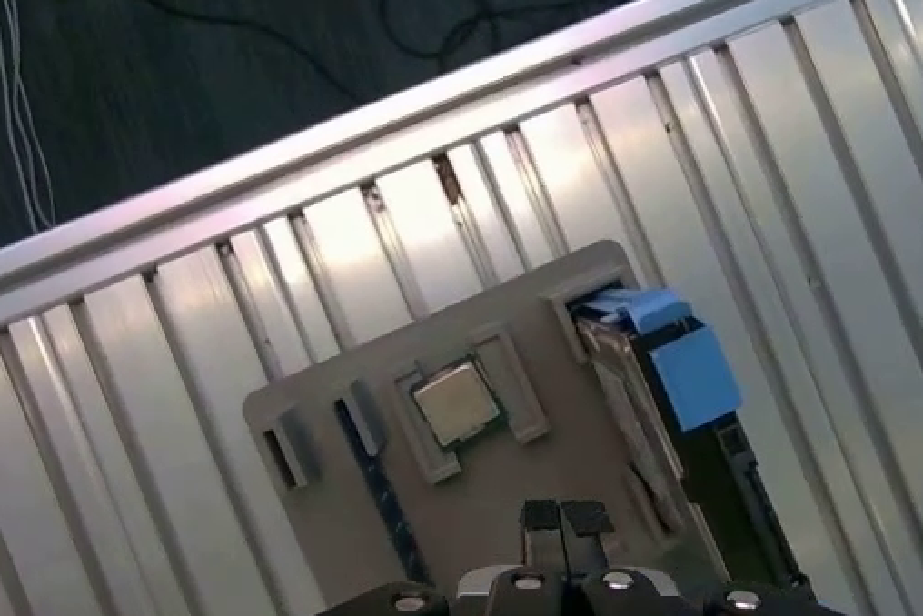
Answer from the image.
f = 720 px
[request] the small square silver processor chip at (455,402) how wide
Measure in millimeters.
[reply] 33 millimeters
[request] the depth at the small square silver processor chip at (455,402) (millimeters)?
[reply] 349 millimeters
